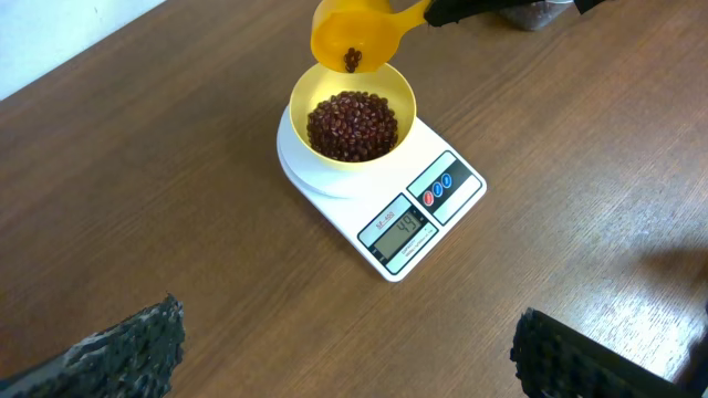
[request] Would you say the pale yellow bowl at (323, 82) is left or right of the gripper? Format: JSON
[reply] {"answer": "left"}
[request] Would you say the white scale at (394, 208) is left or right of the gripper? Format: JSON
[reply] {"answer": "right"}
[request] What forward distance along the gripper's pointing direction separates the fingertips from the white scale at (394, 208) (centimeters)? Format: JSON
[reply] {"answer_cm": 26.0}
